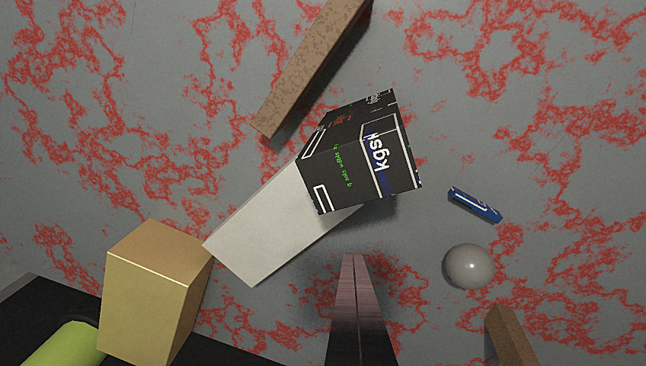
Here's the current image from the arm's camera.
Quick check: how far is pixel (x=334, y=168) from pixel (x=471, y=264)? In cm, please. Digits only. 18.6
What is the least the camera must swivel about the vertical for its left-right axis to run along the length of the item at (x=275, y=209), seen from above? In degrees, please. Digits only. 44
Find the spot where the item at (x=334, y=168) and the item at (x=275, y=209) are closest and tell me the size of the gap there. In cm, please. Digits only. 1.2
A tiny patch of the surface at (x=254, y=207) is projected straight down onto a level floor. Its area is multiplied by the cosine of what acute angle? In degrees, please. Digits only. 0
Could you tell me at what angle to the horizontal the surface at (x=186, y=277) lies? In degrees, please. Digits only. 90
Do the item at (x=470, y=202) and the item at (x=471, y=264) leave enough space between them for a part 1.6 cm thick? Yes
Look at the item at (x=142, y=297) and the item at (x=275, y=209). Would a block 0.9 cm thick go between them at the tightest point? Yes
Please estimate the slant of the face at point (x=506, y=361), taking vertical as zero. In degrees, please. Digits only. 0
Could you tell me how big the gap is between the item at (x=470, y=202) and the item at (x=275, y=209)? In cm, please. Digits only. 7.6
